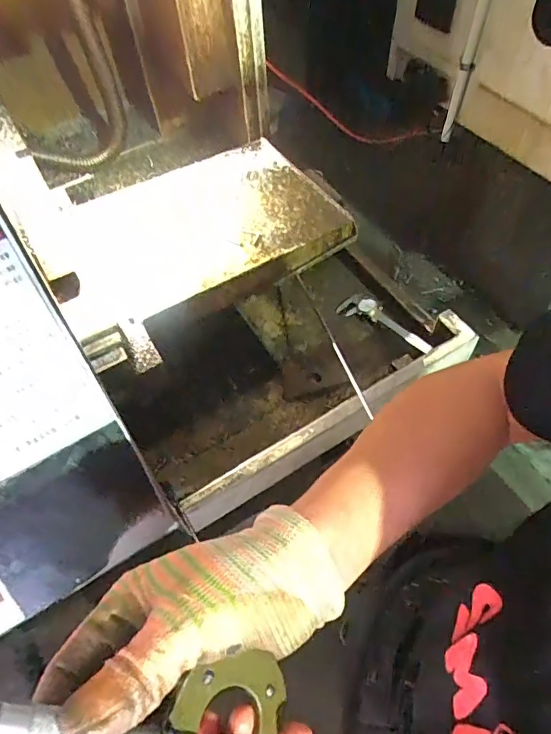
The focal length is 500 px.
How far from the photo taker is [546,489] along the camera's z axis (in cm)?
40.0

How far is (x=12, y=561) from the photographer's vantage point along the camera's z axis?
357mm

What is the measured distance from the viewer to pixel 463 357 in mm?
820

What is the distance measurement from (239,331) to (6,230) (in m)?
0.693

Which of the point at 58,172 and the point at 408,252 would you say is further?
the point at 408,252

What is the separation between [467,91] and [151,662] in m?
1.360

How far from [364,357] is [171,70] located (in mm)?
750

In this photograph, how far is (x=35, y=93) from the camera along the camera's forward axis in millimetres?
1203

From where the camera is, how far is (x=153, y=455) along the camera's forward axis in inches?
34.97

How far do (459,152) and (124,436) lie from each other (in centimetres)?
145.0

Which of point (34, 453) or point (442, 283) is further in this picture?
point (442, 283)

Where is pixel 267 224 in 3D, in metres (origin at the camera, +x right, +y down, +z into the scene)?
(-0.013, -0.252, 0.868)

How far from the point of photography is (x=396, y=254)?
187.6 cm

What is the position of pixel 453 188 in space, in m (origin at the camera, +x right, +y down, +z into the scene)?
(0.594, -0.596, 1.617)

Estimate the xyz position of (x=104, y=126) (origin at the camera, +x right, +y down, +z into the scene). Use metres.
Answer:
(-0.451, -0.638, 1.293)

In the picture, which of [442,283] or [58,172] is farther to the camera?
[442,283]

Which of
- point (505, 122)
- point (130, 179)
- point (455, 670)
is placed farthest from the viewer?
point (130, 179)

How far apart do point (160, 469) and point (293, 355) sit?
33.4 centimetres

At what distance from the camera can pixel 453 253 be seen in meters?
1.848

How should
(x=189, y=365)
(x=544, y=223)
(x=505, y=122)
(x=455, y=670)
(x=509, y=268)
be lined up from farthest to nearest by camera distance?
(x=509, y=268) > (x=544, y=223) > (x=505, y=122) > (x=189, y=365) > (x=455, y=670)

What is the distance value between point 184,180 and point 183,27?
29.4 centimetres

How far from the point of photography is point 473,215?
1.683 m

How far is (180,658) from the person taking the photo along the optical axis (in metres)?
0.203
